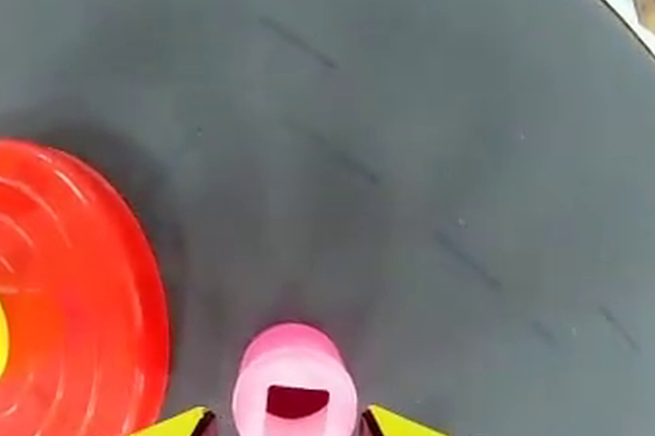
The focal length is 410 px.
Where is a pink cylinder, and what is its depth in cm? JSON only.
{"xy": [295, 396], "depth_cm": 11.0}
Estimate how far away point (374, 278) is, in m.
0.165
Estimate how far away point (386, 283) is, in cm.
16.5
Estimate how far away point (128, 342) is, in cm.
13.9
